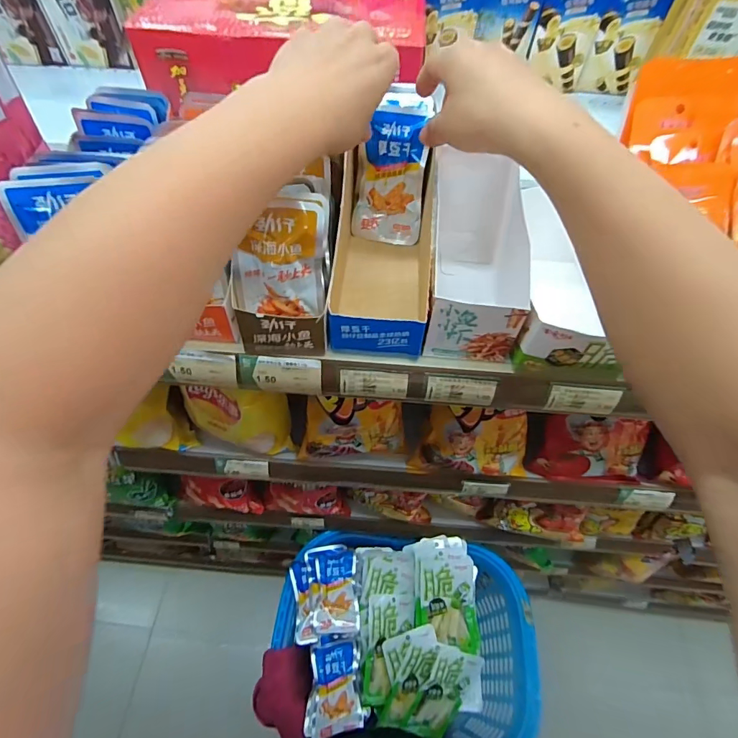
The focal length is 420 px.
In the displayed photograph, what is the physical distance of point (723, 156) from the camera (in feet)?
1.136

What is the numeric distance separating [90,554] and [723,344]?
0.299 meters

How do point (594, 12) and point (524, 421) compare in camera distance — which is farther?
point (594, 12)

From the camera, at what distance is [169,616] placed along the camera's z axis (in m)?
1.261

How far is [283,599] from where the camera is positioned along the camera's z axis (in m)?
0.693

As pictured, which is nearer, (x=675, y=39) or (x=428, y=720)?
(x=675, y=39)

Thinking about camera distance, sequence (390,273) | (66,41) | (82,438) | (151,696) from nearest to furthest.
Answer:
(82,438) < (390,273) < (66,41) < (151,696)

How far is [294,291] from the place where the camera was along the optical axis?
12.81 inches

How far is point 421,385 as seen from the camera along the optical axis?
362 mm

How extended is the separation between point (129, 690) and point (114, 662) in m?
0.095

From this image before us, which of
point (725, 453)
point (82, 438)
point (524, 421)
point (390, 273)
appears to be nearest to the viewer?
point (82, 438)

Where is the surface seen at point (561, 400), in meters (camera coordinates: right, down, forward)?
(0.165, 0.027, 0.364)

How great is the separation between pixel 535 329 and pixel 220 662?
1.502m

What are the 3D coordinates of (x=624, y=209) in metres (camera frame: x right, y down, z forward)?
(0.134, -0.084, 0.222)

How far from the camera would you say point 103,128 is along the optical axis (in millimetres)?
355

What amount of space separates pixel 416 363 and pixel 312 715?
0.571m

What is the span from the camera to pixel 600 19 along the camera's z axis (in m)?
0.598

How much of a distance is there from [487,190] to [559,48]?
391 mm

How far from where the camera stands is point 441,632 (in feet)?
2.180

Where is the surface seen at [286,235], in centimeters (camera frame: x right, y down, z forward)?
(-5.8, -9.5, 29.8)

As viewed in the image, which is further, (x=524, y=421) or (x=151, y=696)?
(x=151, y=696)

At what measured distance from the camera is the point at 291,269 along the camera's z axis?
0.312m

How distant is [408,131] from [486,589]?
77.6 cm
